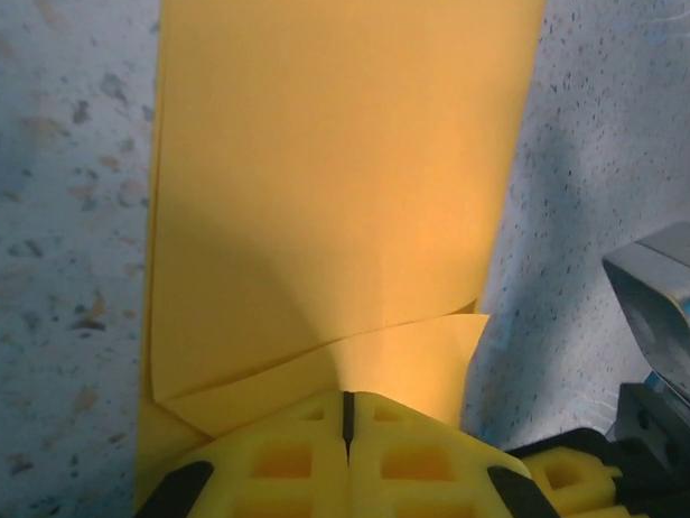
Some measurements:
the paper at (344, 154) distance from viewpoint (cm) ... 8.1
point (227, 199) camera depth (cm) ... 6.7
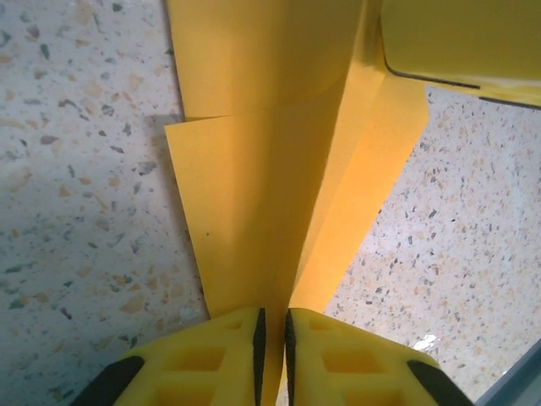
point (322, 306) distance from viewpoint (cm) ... 10.8
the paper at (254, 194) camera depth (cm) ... 9.0
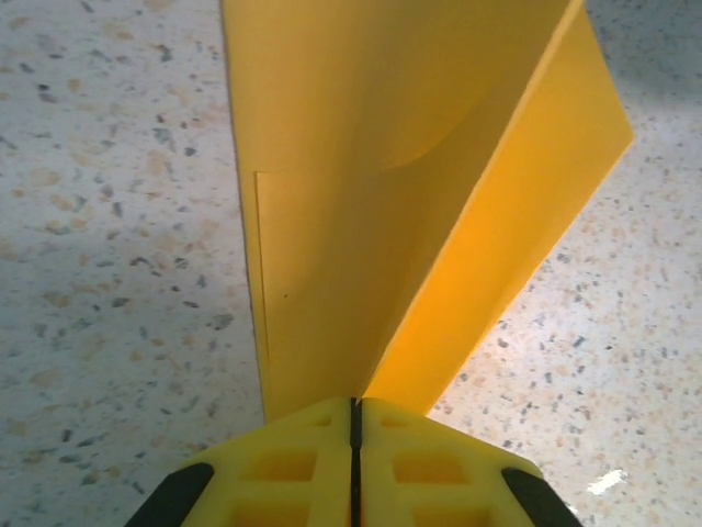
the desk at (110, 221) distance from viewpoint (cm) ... 8.5
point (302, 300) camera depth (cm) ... 10.3
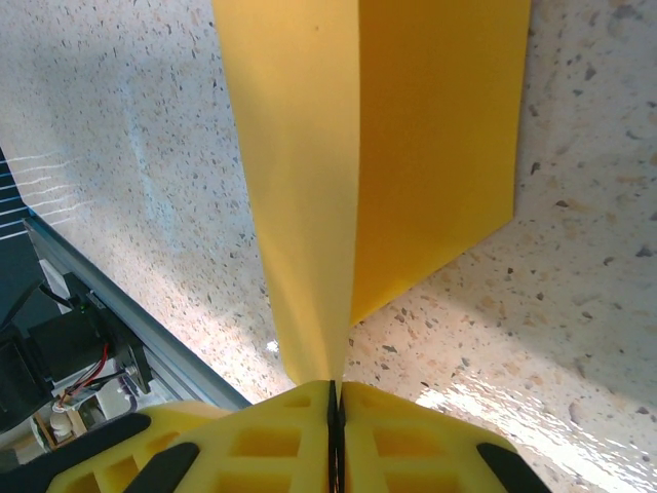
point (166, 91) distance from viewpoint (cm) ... 17.4
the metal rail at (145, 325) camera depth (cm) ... 34.7
